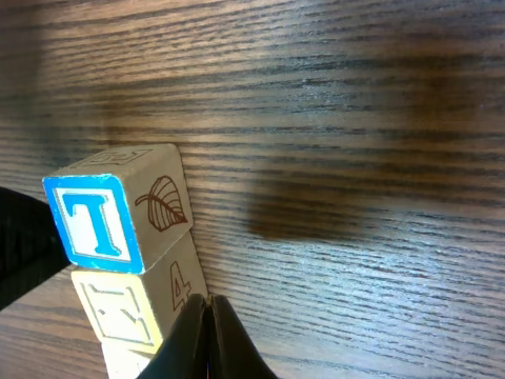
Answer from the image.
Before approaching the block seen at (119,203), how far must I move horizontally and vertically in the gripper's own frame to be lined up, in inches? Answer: Left 0.9in, up 1.2in.
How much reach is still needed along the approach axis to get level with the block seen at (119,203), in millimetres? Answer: Approx. 7mm.
